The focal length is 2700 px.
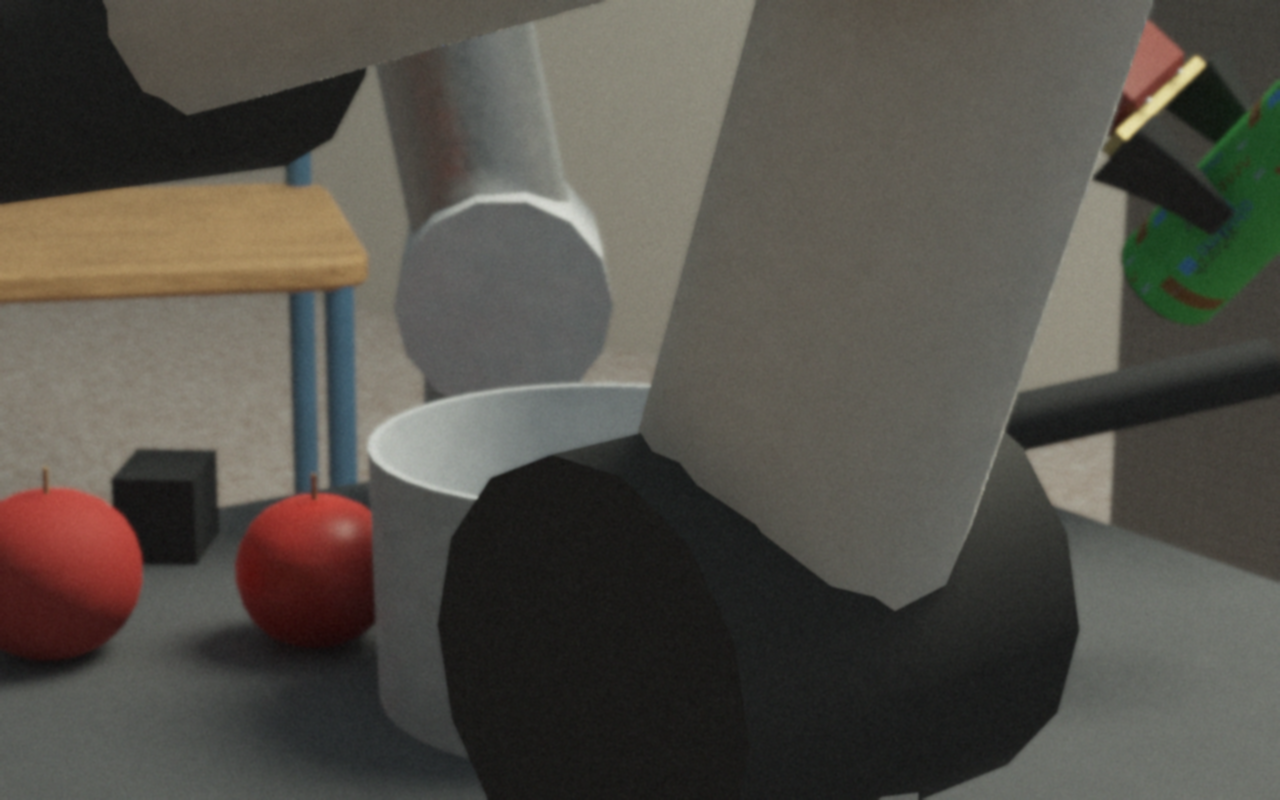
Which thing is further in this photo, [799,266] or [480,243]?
[480,243]

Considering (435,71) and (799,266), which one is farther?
(435,71)

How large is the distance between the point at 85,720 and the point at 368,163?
337.3 centimetres

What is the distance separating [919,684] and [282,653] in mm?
496

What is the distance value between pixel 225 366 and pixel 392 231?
0.43m

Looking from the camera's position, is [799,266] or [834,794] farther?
[834,794]

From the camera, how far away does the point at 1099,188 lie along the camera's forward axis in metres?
3.63

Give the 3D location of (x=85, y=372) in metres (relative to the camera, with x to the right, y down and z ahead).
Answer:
(-0.811, -0.040, 3.952)

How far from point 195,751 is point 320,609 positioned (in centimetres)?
9.4

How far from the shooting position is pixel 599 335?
3.780 ft

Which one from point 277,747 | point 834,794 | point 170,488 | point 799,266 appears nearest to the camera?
point 799,266

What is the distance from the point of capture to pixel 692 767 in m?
0.56

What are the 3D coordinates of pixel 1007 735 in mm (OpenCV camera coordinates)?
(84, 77, 617)

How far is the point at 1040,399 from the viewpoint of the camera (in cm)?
98.9

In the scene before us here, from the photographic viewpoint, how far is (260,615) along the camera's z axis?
1.02 m

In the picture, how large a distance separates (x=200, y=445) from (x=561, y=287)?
248.6cm

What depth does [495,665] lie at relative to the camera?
60.3 cm

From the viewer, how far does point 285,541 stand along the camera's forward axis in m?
1.01

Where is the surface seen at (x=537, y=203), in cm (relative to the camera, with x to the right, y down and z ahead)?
(-4.3, -8.3, 114.3)

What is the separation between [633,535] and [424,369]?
599 millimetres

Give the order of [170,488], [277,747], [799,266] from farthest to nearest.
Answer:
[170,488] → [277,747] → [799,266]

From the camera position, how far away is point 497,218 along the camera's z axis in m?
1.14

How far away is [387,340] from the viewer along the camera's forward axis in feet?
13.65
